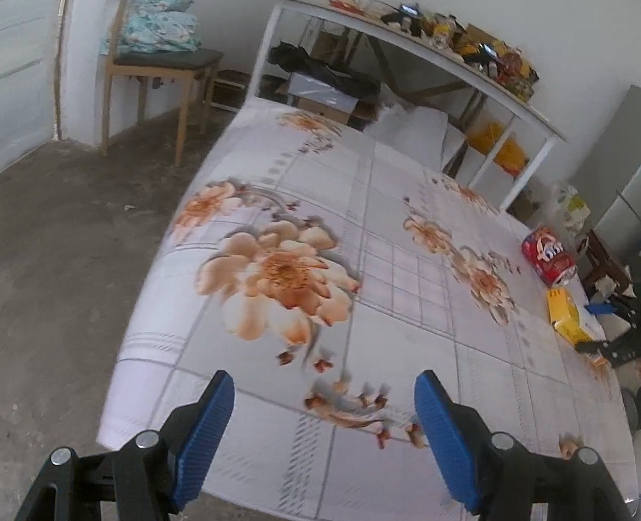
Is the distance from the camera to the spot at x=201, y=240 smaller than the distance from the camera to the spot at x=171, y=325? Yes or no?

no

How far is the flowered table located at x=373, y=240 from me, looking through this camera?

about 11.9 in

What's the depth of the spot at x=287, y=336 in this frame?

about 7.6 in

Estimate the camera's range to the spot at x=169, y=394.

about 5.6 in

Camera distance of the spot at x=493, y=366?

about 9.5 in

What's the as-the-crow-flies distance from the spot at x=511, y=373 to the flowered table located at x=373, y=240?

about 7.1 in

